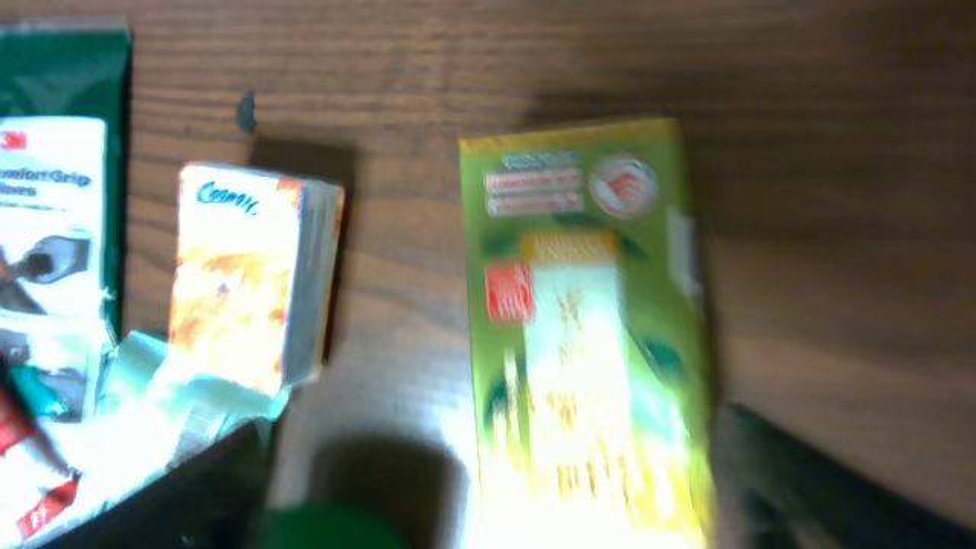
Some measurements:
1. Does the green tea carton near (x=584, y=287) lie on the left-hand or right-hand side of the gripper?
right
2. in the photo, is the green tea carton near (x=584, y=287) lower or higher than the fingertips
higher
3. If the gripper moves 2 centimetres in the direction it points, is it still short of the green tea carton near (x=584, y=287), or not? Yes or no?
yes
